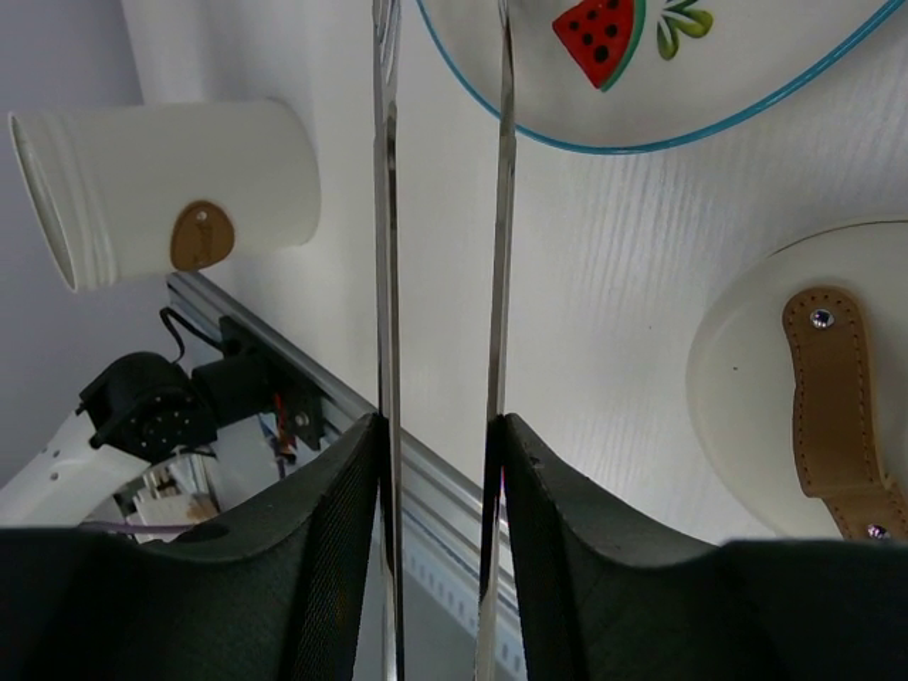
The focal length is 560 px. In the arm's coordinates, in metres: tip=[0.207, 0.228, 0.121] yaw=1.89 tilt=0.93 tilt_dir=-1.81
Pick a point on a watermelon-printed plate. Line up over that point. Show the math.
Watermelon-printed plate: pixel (619, 77)
Spot straight below the gripper: (655, 319)
Offset right in the picture ~ -0.022 m
Offset up in the picture ~ 0.086 m
Picture right, in the arm's axes = (cos(yaw), sin(yaw)) = (cos(1.89), sin(1.89)) = (-0.314, 0.949)
Picture up, in the arm's axes = (-sin(yaw), cos(yaw)) = (-0.949, -0.314)
Move = offset right * picture right + offset up * picture up = -0.022 * (-0.314, 0.949) + 0.086 * (-0.949, -0.314) = (-0.075, -0.048) m
Target = tip + move = (0.207, 0.228) + (-0.075, -0.048) = (0.132, 0.180) m
Distance to move = sqrt((-0.075)**2 + (-0.048)**2) = 0.089 m
Already lined up (within 0.02 m)? 0.089 >= 0.02, so no
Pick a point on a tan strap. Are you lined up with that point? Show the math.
Tan strap: pixel (833, 424)
Spot straight below the gripper: (655, 319)
Offset right in the picture ~ 0.073 m
Offset up in the picture ~ 0.004 m
Picture right, in the arm's axes = (cos(yaw), sin(yaw)) = (cos(1.89), sin(1.89)) = (-0.314, 0.949)
Picture up, in the arm's axes = (-sin(yaw), cos(yaw)) = (-0.949, -0.314)
Move = offset right * picture right + offset up * picture up = 0.073 * (-0.314, 0.949) + 0.004 * (-0.949, -0.314) = (-0.027, 0.068) m
Target = tip + move = (0.207, 0.228) + (-0.027, 0.068) = (0.180, 0.296) m
Distance to move = sqrt((-0.027)**2 + 0.068**2) = 0.073 m
Lined up (within 0.02 m)? 0.073 >= 0.02, so no
